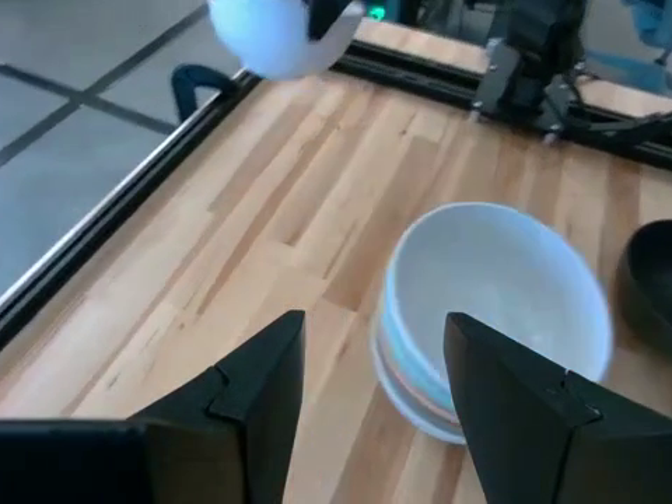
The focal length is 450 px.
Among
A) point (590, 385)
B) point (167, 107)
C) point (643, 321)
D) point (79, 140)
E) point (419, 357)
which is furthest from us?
point (167, 107)

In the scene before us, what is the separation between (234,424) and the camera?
58mm

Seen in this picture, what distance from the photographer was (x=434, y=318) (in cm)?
32.1

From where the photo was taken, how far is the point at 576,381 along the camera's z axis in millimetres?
71

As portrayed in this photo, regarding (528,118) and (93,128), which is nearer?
(528,118)

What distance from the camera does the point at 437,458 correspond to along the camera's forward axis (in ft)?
1.217

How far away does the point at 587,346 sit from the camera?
0.933ft

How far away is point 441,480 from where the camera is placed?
1.183 ft

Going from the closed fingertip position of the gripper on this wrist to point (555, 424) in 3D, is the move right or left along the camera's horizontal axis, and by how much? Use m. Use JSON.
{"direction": "right", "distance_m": 0.019}

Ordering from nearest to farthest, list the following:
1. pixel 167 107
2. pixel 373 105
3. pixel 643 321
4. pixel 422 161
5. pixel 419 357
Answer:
pixel 419 357
pixel 643 321
pixel 422 161
pixel 373 105
pixel 167 107

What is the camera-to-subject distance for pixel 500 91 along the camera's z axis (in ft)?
2.092

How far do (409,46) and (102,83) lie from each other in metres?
1.904

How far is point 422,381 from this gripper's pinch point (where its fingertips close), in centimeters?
18.7

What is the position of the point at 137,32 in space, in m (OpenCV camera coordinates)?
(-1.057, -1.170, 2.423)

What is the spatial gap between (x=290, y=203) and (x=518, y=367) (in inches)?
18.66

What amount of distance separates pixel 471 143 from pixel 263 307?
37.2cm

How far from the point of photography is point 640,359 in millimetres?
436

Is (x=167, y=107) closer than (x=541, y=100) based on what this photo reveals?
No

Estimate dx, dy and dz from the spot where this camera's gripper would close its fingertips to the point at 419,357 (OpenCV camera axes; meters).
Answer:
(0.039, 0.044, 0.165)

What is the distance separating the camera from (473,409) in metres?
0.088

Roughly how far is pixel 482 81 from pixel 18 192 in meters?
1.738

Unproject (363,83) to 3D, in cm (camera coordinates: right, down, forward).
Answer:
(4.2, -25.9, 69.6)

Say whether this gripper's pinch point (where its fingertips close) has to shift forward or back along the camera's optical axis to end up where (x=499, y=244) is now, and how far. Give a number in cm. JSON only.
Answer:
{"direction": "forward", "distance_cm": 22.5}

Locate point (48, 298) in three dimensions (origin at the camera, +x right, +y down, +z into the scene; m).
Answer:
(-0.278, 0.045, 0.438)

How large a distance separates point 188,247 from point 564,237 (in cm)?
43.0

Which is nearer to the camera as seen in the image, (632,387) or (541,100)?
(632,387)

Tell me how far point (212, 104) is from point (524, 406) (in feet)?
2.041
